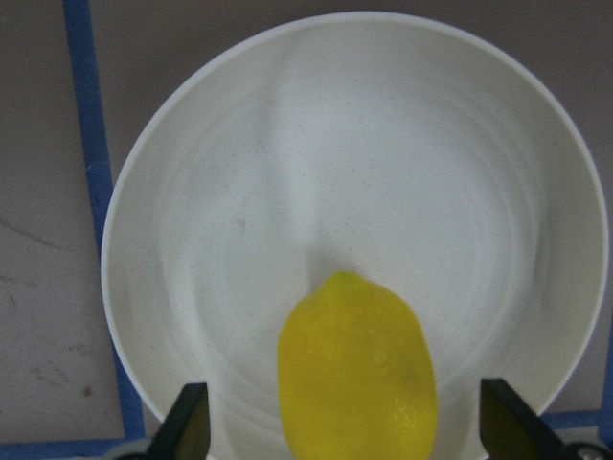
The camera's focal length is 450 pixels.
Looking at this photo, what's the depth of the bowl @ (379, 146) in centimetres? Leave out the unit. 18.5
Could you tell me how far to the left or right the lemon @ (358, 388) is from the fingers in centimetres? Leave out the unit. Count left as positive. -0.5
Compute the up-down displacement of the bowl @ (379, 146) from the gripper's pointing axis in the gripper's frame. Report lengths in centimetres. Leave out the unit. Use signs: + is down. -8.9
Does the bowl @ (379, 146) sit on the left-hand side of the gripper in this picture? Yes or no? no
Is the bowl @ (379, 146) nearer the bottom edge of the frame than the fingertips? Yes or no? no
